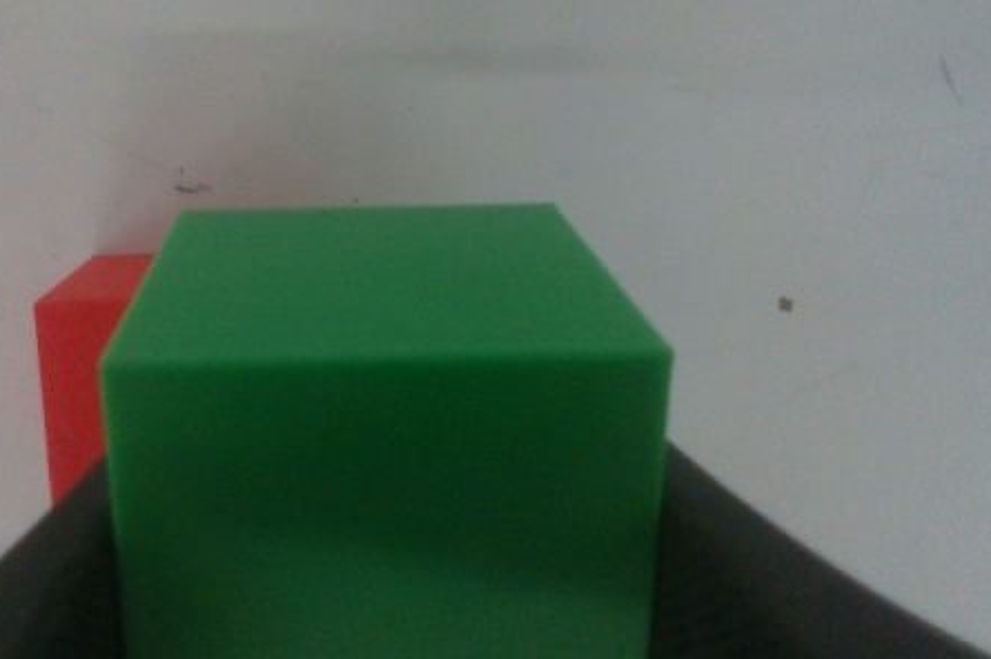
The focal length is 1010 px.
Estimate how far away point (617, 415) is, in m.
0.096
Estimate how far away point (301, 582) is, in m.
0.100
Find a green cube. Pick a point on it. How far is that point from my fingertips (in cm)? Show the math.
Where the fingertips would meet: at (401, 505), depth ~ 11.9 cm
Green cube: at (386, 368), depth ~ 9.4 cm
Ahead = object depth - fingertip depth = 9.4 - 11.9 = -2.5 cm
Right of the fingertips ~ -0.2 cm
Down from the fingertips ~ -1.9 cm
Total distance = sqrt(ahead**2 + right**2 + down**2) = sqrt((-2.5)**2 + (-0.2)**2 + (-1.9)**2) = 3.1 cm
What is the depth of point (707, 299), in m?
0.221
